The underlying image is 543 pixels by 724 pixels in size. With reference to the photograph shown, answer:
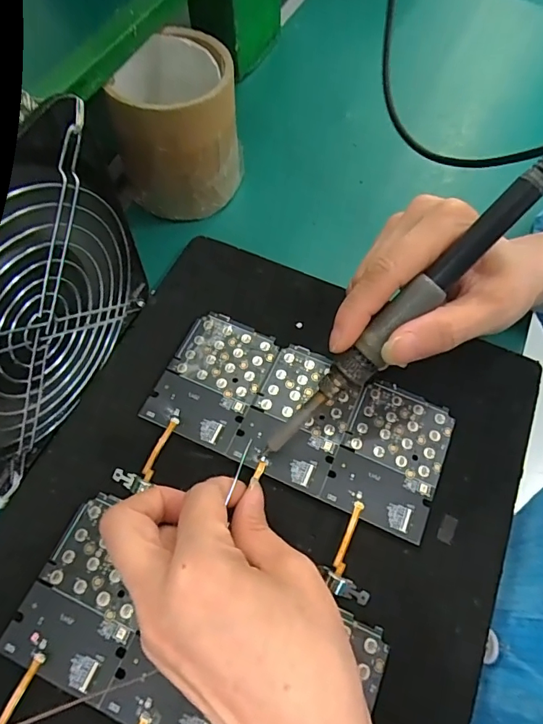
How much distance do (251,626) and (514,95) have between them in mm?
556

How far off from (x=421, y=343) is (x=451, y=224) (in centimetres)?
5.5

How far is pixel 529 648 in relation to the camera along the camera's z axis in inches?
9.85

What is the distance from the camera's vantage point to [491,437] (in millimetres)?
270

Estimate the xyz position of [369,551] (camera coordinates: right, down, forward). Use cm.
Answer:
(5.1, 9.8, 23.9)

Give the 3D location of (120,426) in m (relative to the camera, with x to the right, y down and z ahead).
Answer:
(-0.086, 0.037, 0.264)

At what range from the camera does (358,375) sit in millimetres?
222

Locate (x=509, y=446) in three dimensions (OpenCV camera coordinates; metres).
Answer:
(0.138, 0.049, 0.267)

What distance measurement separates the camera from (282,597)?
0.171 m

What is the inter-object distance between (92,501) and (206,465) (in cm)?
6.2

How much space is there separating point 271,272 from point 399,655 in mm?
232

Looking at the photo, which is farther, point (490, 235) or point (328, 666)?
point (490, 235)

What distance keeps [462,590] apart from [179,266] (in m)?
0.255

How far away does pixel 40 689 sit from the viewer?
0.207 meters

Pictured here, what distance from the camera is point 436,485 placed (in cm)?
25.2

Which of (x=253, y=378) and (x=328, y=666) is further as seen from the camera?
(x=253, y=378)

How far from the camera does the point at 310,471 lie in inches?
9.98

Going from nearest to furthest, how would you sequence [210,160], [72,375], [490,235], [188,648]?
[188,648]
[490,235]
[72,375]
[210,160]

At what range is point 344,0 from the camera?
47.4 cm

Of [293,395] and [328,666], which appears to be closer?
[328,666]

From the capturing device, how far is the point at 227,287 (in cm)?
30.6

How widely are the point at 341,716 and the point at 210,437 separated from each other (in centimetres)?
14.2

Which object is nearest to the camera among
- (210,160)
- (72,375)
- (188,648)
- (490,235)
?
(188,648)
